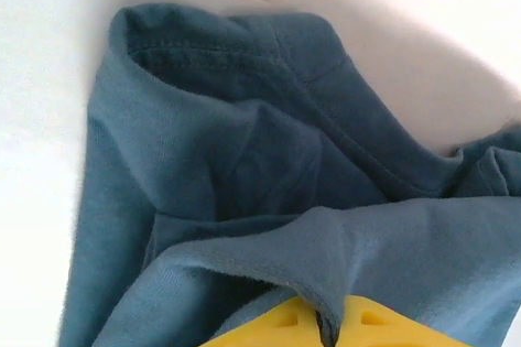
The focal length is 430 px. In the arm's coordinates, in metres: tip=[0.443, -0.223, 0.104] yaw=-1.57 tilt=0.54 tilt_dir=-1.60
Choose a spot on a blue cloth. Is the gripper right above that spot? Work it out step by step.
Blue cloth: at (253, 181)
Going straight down, the gripper lands at: (221, 184)
Gap right in the picture ≈ 0.012 m
Gap up in the picture ≈ -0.003 m
Picture right, in the arm's axes = (cos(yaw), sin(yaw)) = (cos(-1.57), sin(-1.57)) = (0.001, -1.000)
Picture up, in the arm's axes = (-sin(yaw), cos(yaw)) = (1.000, 0.001)
Move = gap right × picture right + gap up × picture up = 0.012 × (0.001, -1.000) + (-0.003) × (1.000, 0.001) = (-0.003, -0.012) m
Goal = tip + move = (0.443, -0.223) + (-0.003, -0.012) = (0.440, -0.235) m
Length of the move = √((-0.003)² + (-0.012)²) = 0.012 m
Lined up (within 0.02 m)? 0.012 < 0.02, so yes
